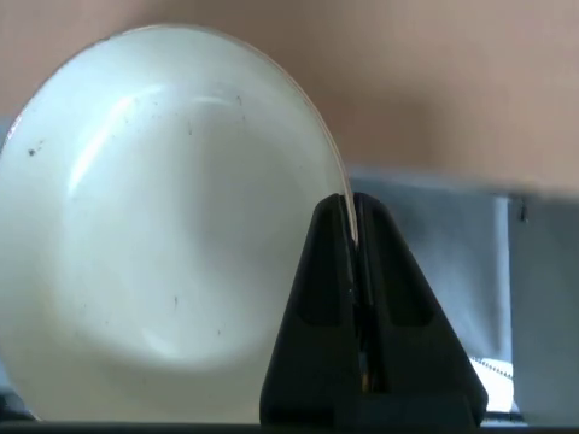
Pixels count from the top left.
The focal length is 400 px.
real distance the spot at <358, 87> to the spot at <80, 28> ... 6.5 in.
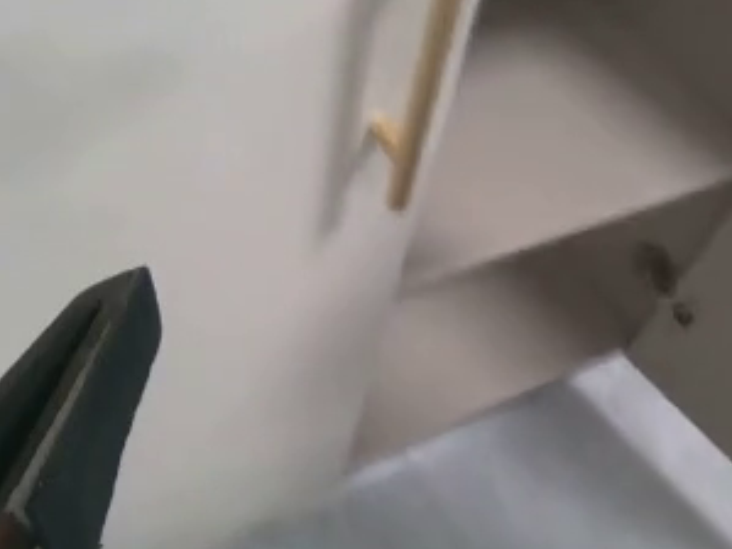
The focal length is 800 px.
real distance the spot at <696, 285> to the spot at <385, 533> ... 16.9 in.
